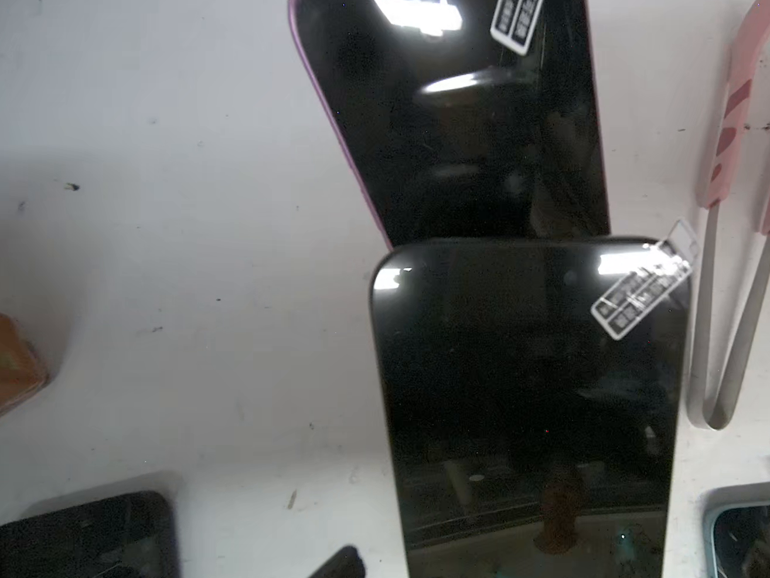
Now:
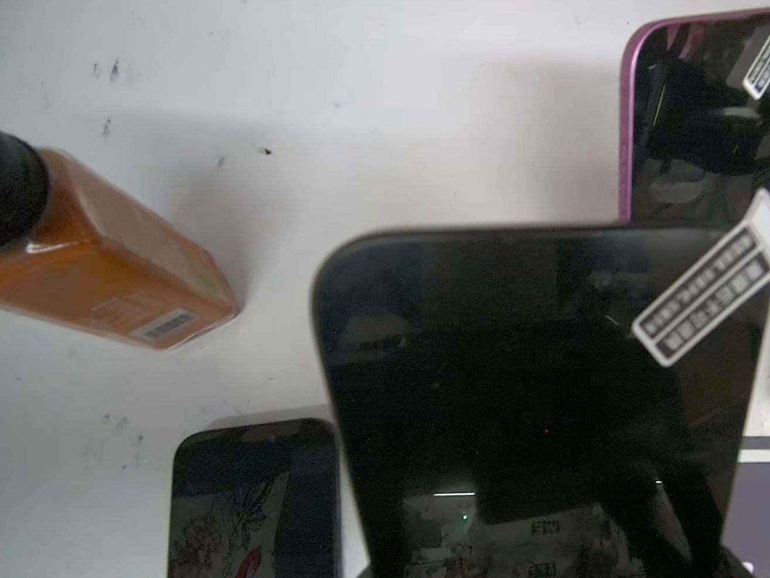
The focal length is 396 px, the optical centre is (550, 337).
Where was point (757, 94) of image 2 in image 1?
[521, 47]
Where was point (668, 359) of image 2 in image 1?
moved
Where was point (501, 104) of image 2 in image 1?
hidden
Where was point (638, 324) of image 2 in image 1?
moved
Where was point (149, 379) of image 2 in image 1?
out of view
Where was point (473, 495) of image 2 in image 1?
moved
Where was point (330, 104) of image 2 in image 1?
[145, 121]
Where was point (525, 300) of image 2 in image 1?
moved
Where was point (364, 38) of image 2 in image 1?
[183, 37]
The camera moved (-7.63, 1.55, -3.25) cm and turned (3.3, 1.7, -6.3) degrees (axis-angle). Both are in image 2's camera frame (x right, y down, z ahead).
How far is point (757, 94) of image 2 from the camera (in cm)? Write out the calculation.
Same point in image 1: (521, 47)
Lens distortion: small, but non-square pixels can throw off triangulation
Depth ≈ 13.9 cm
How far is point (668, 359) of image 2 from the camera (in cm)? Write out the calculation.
Same point in image 1: it moved, so can't triangulate
Depth ≈ 6.7 cm
